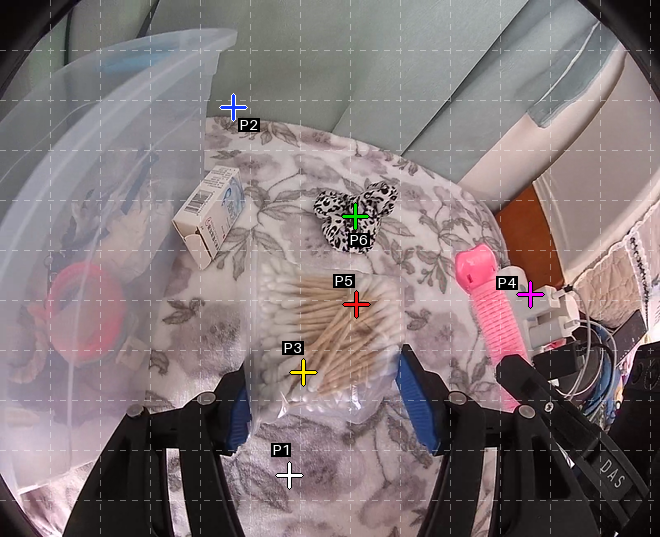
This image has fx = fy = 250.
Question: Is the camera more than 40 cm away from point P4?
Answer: no

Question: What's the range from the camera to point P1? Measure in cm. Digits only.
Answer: 14.6

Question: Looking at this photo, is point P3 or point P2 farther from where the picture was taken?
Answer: point P2

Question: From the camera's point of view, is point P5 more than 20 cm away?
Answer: no

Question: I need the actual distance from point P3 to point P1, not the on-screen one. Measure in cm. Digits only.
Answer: 12.1

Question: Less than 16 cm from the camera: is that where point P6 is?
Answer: no

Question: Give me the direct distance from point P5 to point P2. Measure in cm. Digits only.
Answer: 32.0

